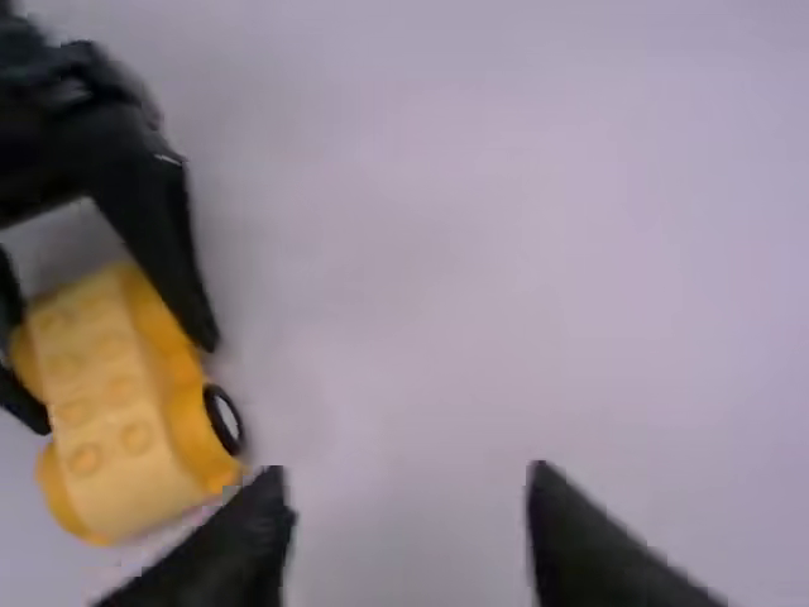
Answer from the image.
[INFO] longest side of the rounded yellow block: 86 millimeters
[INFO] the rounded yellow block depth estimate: 152 millimeters
